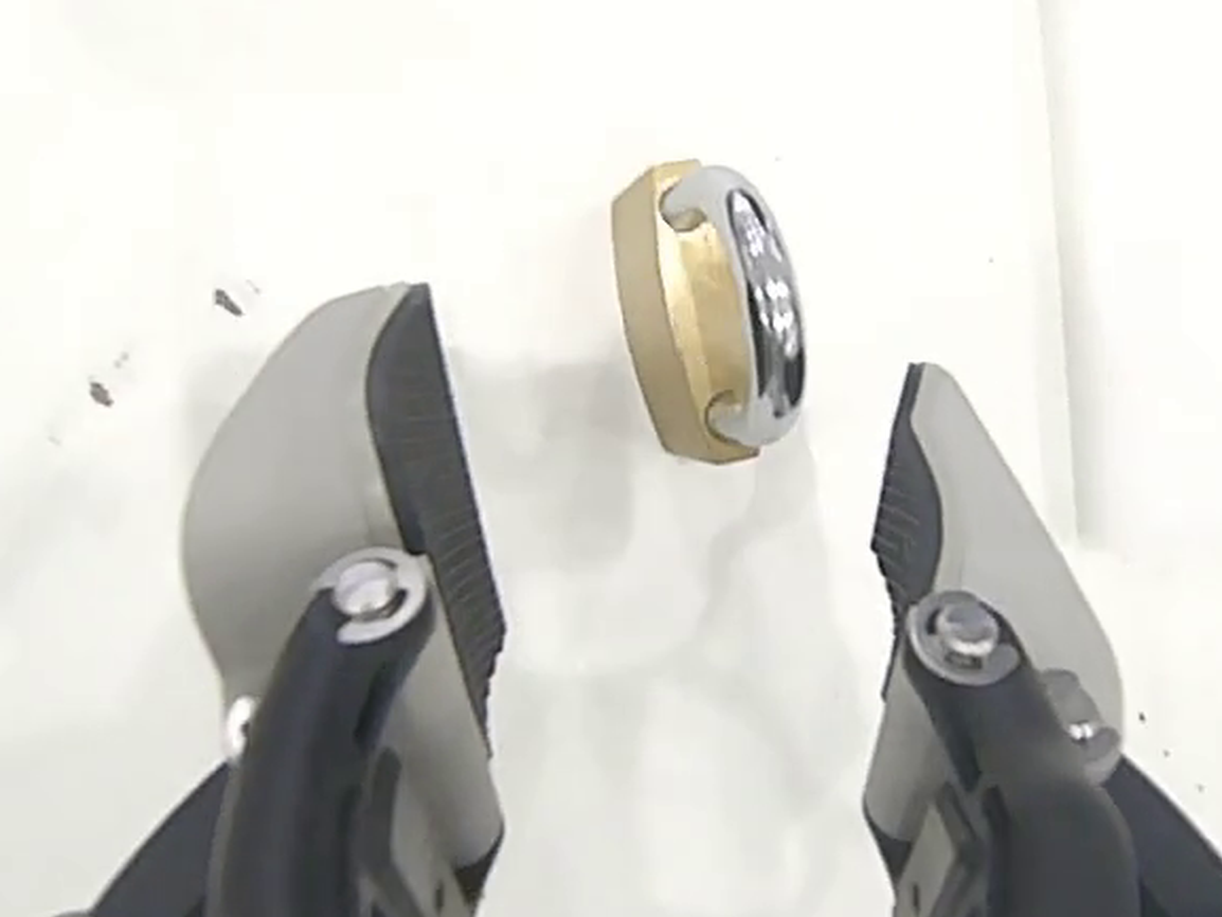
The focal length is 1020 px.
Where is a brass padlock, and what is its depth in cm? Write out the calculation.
Position in the image: (710, 310)
Opposite edges: (686, 161), (739, 459)
Apparent span = sqrt((739 - 686)**2 + (459 - 161)**2) = 303 px
Real span ~ 4.3 cm
Depth = focal length * real span / apparent span = 1020 * 4.3 / 303 = 14.5 cm
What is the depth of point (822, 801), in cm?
18.7
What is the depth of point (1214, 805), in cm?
20.9
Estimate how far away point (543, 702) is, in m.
0.173
